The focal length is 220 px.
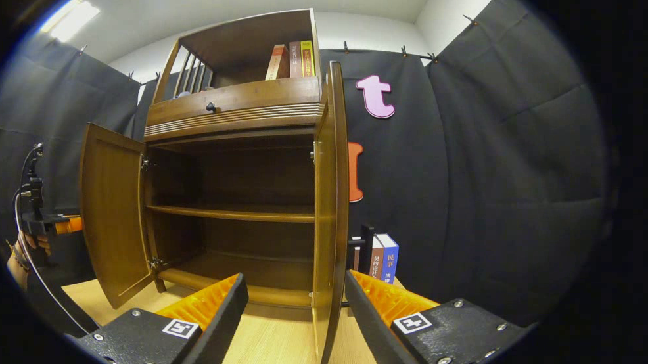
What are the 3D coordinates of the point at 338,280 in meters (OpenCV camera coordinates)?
(0.015, 0.091, 0.155)

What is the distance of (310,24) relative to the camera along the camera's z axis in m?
0.501

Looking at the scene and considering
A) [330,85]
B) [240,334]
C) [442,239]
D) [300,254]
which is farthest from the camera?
[442,239]

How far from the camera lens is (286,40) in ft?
1.900

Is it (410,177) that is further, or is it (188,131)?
(410,177)

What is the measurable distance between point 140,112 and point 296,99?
3.834 ft

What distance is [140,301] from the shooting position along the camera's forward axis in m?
0.350

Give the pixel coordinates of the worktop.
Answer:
[265, 363]

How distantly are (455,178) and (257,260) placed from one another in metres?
0.889

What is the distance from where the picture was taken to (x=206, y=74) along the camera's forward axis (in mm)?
734

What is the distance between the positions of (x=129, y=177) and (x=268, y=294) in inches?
18.28

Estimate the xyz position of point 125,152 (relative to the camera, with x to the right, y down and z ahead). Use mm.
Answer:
(-467, -78, 331)

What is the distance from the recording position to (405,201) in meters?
0.862

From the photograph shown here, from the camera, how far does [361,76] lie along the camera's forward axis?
90.5 cm

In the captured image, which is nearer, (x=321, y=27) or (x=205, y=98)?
(x=205, y=98)

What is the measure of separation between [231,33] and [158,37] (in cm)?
176.5

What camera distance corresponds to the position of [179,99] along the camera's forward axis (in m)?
0.413

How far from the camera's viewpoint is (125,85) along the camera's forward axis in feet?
2.378
